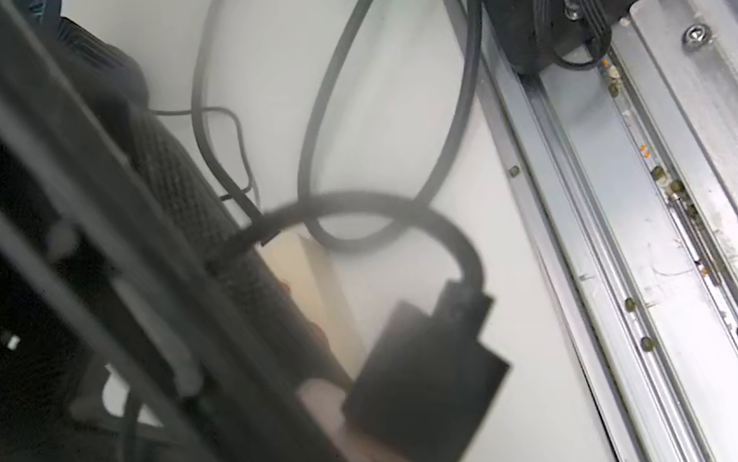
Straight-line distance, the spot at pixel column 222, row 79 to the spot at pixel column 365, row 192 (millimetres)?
about 159 millimeters

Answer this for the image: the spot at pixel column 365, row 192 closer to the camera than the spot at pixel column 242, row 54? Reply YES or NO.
YES

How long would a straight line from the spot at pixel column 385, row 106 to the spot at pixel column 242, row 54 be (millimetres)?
about 132 millimeters

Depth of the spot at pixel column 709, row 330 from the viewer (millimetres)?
about 253 millimeters

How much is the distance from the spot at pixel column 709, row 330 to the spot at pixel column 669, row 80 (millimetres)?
about 101 millimeters

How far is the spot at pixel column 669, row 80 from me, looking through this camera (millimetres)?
about 290 millimeters

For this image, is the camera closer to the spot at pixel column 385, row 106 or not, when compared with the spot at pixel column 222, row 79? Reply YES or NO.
YES

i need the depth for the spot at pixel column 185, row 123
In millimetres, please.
about 451 millimeters

